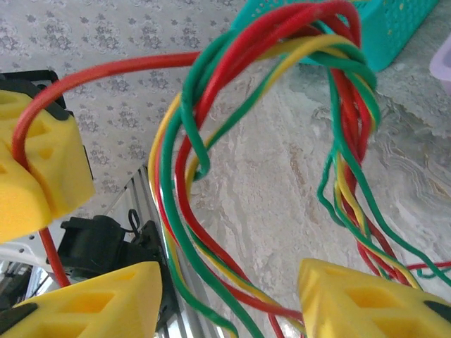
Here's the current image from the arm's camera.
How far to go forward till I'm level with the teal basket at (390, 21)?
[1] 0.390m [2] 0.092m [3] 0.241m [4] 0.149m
[3] 0.241m
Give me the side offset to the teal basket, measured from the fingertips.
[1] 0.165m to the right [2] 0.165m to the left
[1] 0.165m to the right
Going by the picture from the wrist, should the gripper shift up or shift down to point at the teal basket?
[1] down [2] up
[2] up
